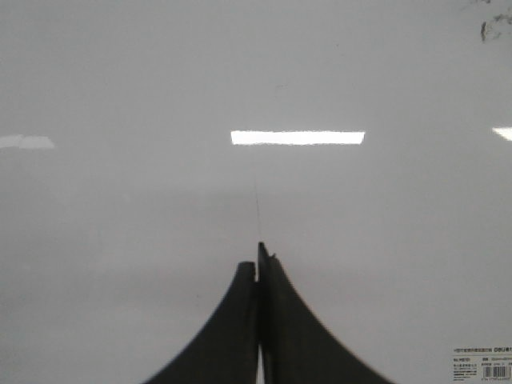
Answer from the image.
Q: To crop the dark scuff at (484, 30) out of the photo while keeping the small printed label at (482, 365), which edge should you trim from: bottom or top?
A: Top.
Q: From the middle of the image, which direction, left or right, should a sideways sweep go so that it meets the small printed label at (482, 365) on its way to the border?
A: Right.
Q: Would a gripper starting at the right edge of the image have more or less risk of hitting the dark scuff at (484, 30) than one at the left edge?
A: More.
